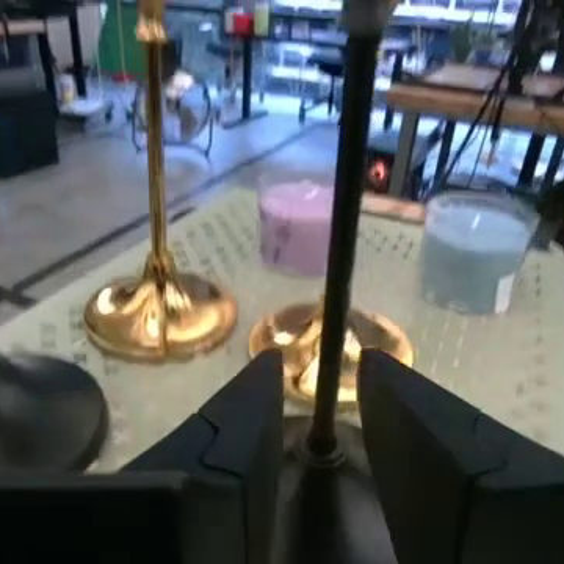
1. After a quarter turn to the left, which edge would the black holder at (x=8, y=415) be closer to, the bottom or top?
Bottom.
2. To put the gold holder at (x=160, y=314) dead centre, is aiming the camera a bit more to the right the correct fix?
No.
